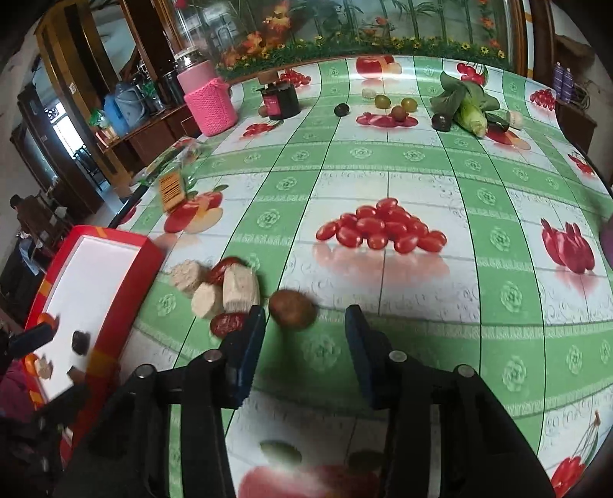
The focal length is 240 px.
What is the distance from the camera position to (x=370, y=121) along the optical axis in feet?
0.919

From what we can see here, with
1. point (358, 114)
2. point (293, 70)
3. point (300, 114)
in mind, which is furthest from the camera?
point (293, 70)

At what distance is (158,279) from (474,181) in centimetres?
31.5

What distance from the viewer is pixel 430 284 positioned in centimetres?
13.3

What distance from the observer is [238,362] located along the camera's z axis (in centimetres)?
7.6

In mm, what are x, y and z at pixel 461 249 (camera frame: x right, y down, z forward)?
(112, -2, 141)

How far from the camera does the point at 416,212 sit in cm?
16.8

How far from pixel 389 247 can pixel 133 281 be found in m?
0.212

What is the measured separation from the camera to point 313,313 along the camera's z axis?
136mm

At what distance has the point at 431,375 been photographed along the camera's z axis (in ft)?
0.209

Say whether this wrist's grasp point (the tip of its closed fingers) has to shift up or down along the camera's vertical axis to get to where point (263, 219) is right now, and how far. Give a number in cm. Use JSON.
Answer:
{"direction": "up", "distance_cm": 6.5}

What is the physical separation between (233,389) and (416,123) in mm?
343

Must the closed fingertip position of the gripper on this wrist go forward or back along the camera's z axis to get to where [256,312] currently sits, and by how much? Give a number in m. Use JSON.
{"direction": "back", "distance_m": 0.018}

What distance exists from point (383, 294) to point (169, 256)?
194 mm

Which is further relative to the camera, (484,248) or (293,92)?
(293,92)

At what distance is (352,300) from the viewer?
140 mm

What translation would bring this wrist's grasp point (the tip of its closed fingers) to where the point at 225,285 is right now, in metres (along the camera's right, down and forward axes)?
(-0.051, -0.016, 0.014)

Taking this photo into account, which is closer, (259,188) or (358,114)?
(259,188)

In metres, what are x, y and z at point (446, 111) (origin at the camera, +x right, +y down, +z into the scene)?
(0.190, -0.188, 0.229)

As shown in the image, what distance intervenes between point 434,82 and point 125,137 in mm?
1718

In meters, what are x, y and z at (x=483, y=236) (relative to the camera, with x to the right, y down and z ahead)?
(0.136, -0.013, 0.141)

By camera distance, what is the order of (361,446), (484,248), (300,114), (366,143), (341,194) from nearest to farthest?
1. (361,446)
2. (484,248)
3. (341,194)
4. (366,143)
5. (300,114)

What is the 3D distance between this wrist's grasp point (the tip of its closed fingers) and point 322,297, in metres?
0.022

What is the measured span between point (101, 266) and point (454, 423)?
345mm

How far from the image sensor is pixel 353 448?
88mm

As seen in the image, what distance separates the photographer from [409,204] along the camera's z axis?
17.5 cm

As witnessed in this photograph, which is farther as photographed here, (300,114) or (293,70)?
(293,70)
